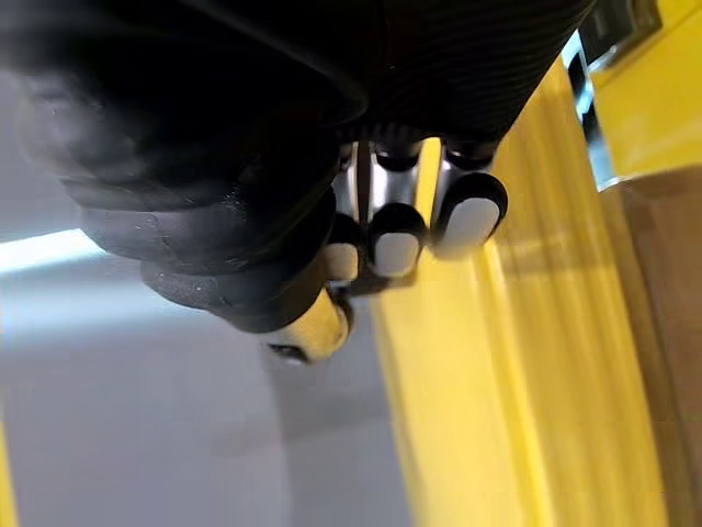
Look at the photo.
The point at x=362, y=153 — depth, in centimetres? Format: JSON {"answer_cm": 12}
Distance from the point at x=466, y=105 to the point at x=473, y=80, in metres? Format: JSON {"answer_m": 0.01}
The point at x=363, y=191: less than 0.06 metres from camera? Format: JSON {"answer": false}
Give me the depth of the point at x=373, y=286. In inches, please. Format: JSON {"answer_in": 8}
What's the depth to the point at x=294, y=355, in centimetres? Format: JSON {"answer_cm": 13}
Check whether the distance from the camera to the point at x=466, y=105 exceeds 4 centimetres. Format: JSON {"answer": true}
